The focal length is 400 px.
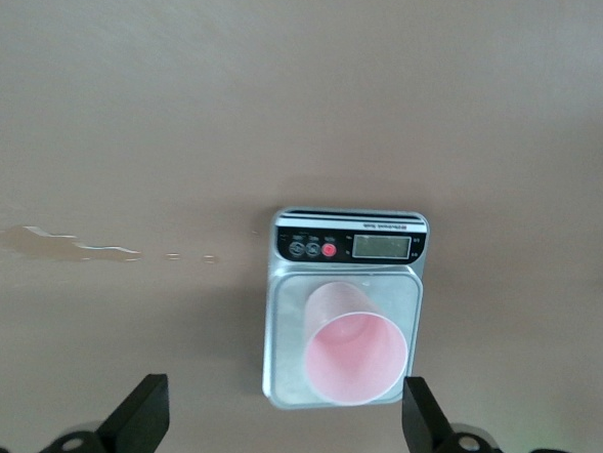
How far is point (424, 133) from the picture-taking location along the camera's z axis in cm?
35.4

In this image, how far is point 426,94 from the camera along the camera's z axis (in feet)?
1.13

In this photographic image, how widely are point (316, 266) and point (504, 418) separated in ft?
1.08

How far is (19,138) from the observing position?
12.49 inches

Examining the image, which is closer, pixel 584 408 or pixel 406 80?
pixel 406 80

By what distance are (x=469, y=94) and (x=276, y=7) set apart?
0.18 m

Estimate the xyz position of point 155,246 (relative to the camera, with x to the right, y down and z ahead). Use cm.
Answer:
(-13.0, 1.8, 35.6)

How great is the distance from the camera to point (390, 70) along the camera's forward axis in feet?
1.10

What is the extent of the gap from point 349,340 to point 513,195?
0.701ft

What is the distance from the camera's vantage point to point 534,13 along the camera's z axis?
335mm

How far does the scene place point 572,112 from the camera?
0.36 m

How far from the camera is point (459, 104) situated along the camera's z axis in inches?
13.78

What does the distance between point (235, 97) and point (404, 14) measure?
0.15 metres

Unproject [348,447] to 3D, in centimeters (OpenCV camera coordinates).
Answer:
(5.5, 25.8, 45.3)

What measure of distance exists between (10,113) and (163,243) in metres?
0.15

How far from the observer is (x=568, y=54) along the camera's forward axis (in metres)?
0.35

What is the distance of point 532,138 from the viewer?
14.47 inches

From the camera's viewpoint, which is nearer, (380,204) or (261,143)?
(261,143)

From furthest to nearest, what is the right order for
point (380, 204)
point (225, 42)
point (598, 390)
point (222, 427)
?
point (598, 390) → point (222, 427) → point (380, 204) → point (225, 42)

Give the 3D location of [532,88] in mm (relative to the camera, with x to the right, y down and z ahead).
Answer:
(209, -125, 353)

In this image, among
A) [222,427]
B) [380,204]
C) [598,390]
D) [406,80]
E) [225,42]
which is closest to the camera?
[225,42]

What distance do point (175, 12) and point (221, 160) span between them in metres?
0.12

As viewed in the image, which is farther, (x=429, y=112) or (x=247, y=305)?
(x=247, y=305)
